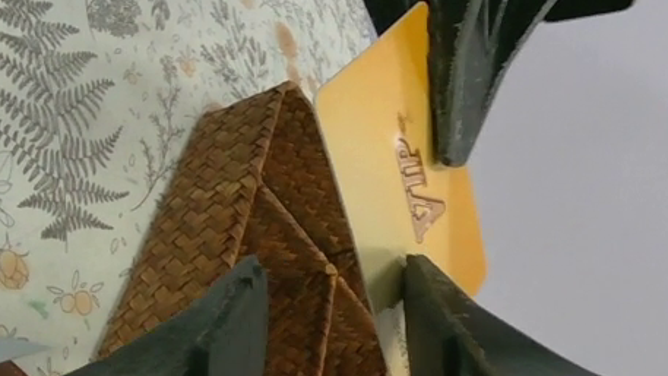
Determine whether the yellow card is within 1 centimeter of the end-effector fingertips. No.
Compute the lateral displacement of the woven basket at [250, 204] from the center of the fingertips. 4.8 centimeters to the left.
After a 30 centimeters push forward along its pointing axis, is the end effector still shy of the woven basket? No.
